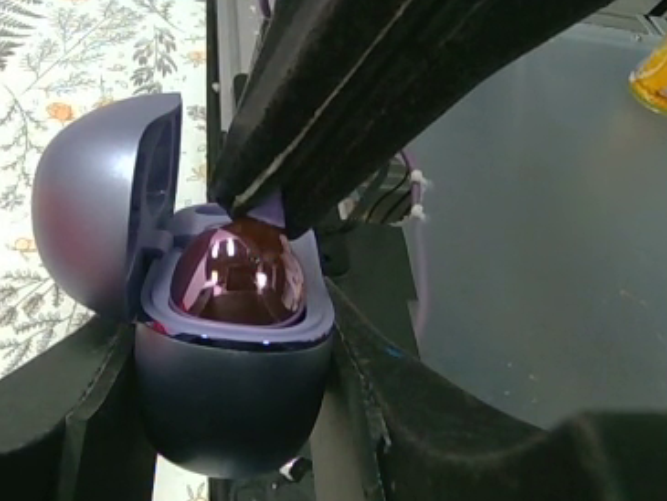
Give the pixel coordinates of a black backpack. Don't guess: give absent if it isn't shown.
absent

